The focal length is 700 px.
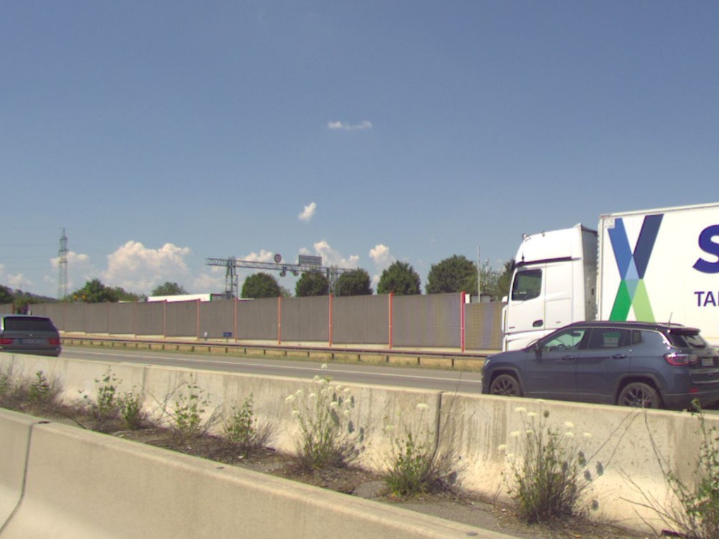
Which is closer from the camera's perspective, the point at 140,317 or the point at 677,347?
the point at 677,347

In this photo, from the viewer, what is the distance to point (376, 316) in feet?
147

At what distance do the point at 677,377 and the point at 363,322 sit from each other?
118 ft

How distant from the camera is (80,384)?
41.1ft

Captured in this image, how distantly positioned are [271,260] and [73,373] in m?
50.1

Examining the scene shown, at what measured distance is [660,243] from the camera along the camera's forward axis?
1392cm

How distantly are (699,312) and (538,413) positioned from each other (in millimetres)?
4304

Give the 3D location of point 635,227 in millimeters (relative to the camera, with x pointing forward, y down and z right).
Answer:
(14389, -889, 5871)

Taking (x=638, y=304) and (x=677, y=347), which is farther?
(x=638, y=304)

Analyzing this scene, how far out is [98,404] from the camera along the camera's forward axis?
431 inches

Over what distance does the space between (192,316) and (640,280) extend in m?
52.3

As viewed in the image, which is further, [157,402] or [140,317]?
[140,317]

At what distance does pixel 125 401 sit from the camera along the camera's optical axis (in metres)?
11.1

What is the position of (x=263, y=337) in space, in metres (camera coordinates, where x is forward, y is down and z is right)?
(54.11, 4.97, -6.94)

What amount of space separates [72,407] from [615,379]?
28.6ft

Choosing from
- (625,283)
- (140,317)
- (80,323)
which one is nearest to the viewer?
(625,283)

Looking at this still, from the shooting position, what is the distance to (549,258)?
16.2 m

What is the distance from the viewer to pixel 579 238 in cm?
1558

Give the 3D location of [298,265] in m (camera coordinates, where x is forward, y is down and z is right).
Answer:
(64.56, -0.34, -5.23)

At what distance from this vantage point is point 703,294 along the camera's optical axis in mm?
13108

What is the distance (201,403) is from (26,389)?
6418 millimetres

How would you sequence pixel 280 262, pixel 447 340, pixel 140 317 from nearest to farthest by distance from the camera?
pixel 447 340
pixel 280 262
pixel 140 317

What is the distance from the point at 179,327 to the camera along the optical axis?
2527 inches
